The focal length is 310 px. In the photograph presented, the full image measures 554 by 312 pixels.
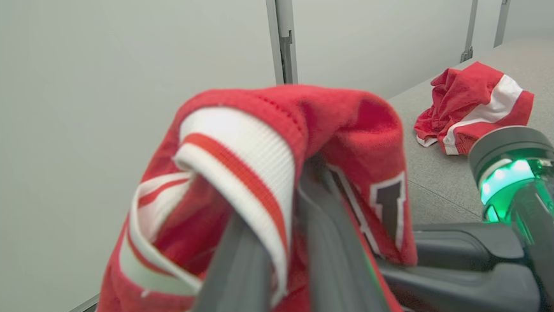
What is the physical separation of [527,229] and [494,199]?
0.103 feet

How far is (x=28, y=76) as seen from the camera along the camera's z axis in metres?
0.490

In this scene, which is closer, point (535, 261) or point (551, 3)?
point (535, 261)

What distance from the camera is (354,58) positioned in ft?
3.084

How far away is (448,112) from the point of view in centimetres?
45.9

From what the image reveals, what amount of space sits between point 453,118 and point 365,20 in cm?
57.1

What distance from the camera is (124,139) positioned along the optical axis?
62.0 centimetres

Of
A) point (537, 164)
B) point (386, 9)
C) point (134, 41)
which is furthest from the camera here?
point (386, 9)

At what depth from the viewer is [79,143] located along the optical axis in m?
0.576

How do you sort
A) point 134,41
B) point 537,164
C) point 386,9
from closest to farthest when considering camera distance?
point 537,164, point 134,41, point 386,9

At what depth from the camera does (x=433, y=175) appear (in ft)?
1.526

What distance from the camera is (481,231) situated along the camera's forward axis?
0.383 feet

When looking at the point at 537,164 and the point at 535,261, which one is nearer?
the point at 535,261

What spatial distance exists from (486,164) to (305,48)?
2.371ft

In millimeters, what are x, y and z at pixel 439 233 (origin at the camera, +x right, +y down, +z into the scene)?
(61, 29, 116)

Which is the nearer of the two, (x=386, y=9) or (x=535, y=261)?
(x=535, y=261)

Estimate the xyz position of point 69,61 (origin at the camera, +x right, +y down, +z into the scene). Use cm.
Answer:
(-34.2, -15.6, 51.4)

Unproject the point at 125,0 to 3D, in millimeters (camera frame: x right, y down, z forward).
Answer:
(-262, -268, 525)

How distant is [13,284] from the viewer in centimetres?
59.9

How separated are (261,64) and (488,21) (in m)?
1.151

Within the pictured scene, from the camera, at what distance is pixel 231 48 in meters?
0.681

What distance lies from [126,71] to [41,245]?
0.356m

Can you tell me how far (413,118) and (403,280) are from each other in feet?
1.787
